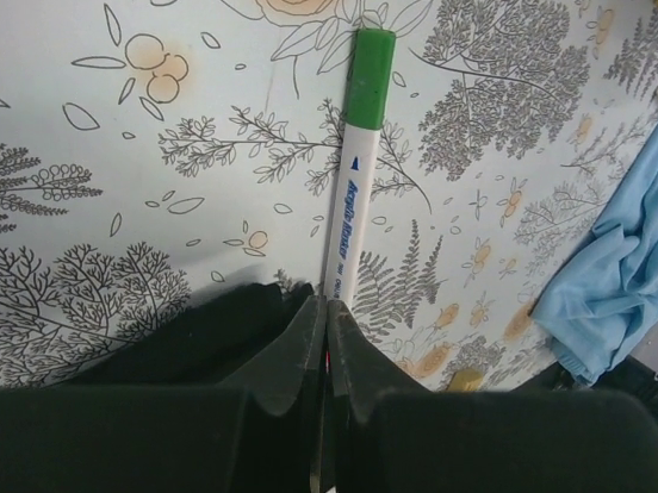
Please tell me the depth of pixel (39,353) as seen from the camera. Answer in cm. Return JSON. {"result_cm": 13.9}
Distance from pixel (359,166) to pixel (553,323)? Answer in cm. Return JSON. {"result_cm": 29.6}
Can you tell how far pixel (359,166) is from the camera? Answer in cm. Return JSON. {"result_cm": 16.6}
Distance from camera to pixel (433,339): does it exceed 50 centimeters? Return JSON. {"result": false}
